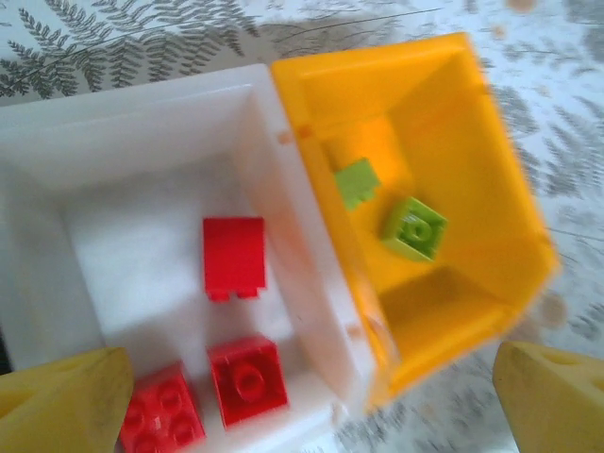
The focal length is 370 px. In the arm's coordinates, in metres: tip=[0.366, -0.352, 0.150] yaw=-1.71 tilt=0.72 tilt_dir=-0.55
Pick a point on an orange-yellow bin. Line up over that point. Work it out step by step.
Orange-yellow bin: at (472, 142)
Going straight down, the gripper lands at: (238, 328)
Gap right in the image ≈ 0.122 m
Gap up in the image ≈ 0.104 m
Image right, in the arm's axes = (cos(yaw), sin(yaw)) = (cos(-1.71), sin(-1.71)) = (-0.139, -0.990)
Image up, in the arm's axes = (-sin(yaw), cos(yaw)) = (0.990, -0.139)
Move = gap right · image right + gap up · image up = 0.122 · (-0.139, -0.990) + 0.104 · (0.990, -0.139) = (0.086, -0.135) m
Target = tip + move = (0.366, -0.352) + (0.086, -0.135) = (0.452, -0.487) m
Distance to move = √(0.086² + (-0.135)²) = 0.160 m
Lined up before moving (within 0.02 m)? 0.160 ≥ 0.02, so no
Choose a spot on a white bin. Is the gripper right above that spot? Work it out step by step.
White bin: at (151, 123)
Going straight down, the gripper lands at: (238, 328)
Gap right in the image ≈ -0.049 m
Gap up in the image ≈ 0.090 m
Image right, in the arm's axes = (cos(yaw), sin(yaw)) = (cos(-1.71), sin(-1.71)) = (-0.139, -0.990)
Image up, in the arm's axes = (-sin(yaw), cos(yaw)) = (0.990, -0.139)
Move = gap right · image right + gap up · image up = -0.049 · (-0.139, -0.990) + 0.090 · (0.990, -0.139) = (0.096, 0.036) m
Target = tip + move = (0.366, -0.352) + (0.096, 0.036) = (0.462, -0.316) m
Distance to move = √(0.096² + 0.036²) = 0.103 m
Lined up (within 0.02 m)? 0.103 ≥ 0.02, so no
